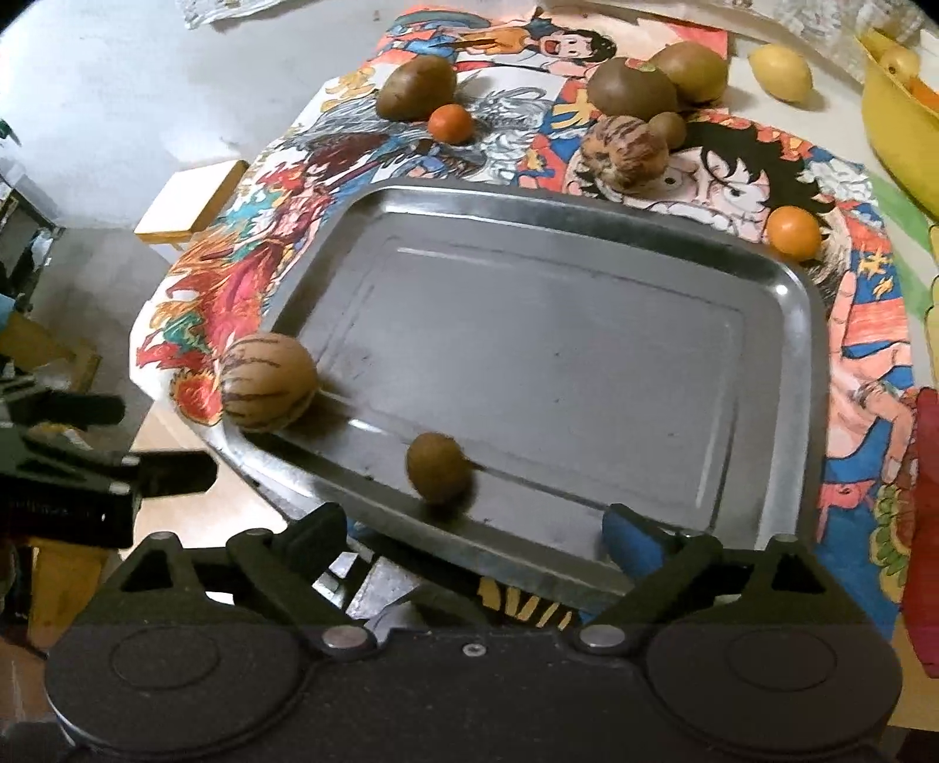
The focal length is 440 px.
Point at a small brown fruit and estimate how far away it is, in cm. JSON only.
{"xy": [439, 468], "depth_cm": 18.1}
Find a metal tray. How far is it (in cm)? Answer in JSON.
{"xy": [810, 329], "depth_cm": 17.4}
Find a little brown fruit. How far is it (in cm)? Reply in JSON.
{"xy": [668, 130], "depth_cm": 23.1}
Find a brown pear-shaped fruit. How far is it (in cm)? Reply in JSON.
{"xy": [415, 87], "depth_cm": 27.6}
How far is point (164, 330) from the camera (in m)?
0.268
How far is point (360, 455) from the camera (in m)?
0.214
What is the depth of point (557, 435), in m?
0.198
